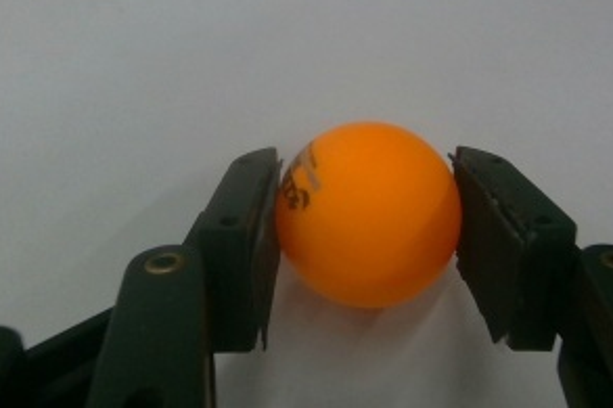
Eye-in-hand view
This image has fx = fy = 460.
the orange ball, width
(Unit: cm) Round it. Answer in a sentence.
Answer: The real width of the orange ball is roughly 3 cm.
Checking: how far is the orange ball from my camera right now, in cm? Round it. Answer in a sentence.
Answer: From where the picture was taken, the orange ball is about 7 cm away.
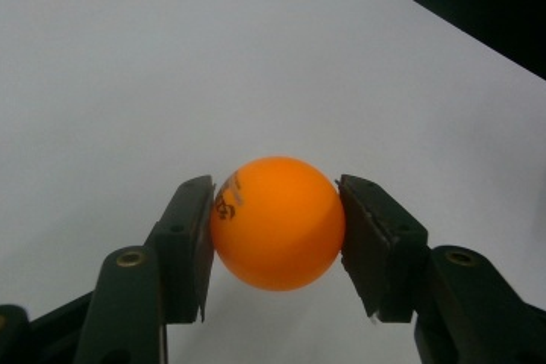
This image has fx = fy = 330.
Checking: how far is the orange ball from my camera right now, in cm? Round it. Answer in a sentence.
Answer: From where the picture was taken, the orange ball is about 7 cm away.
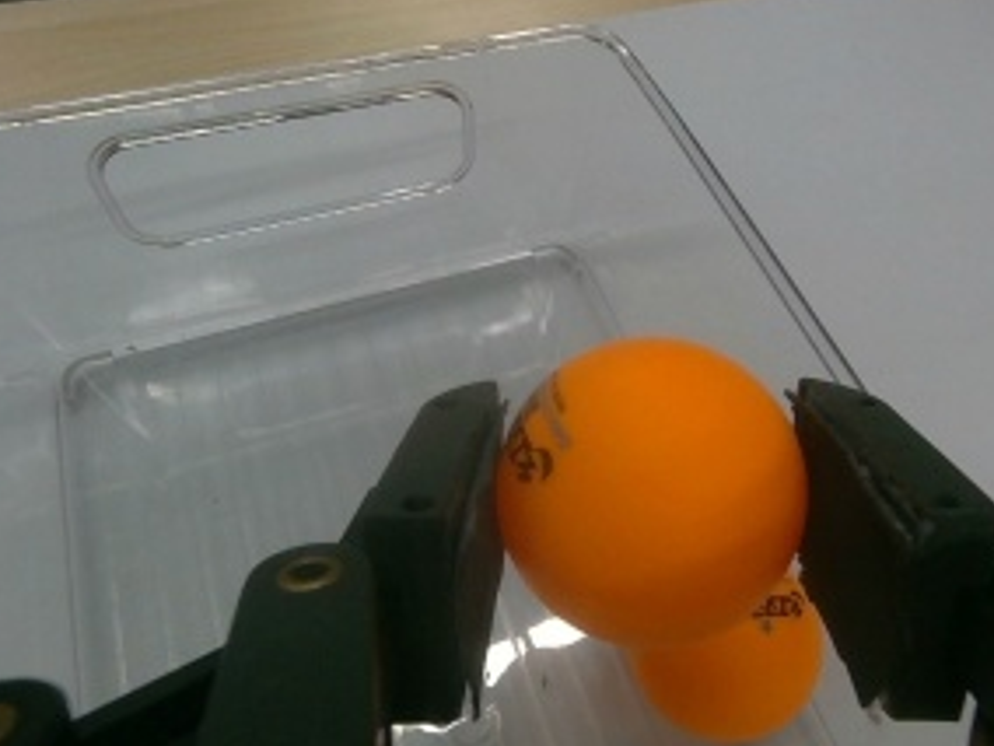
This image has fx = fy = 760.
Checking: how far is the orange ball at (649, 464) from my camera right now, in cm? Round it. Answer in a sentence.
Answer: From where the picture was taken, the orange ball at (649, 464) is about 7 cm away.
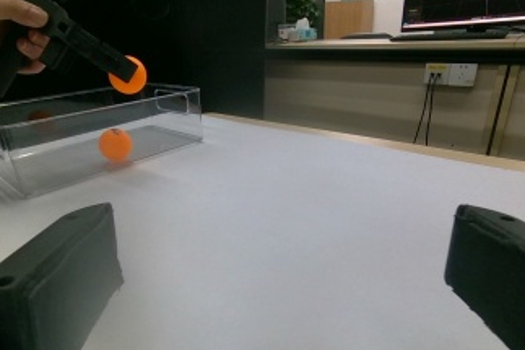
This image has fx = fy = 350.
Checking: how far is the orange ball at (116, 142) from my camera right now, in cm? Round it. Answer in a sentence.
Answer: From where the picture was taken, the orange ball at (116, 142) is about 42 cm away.
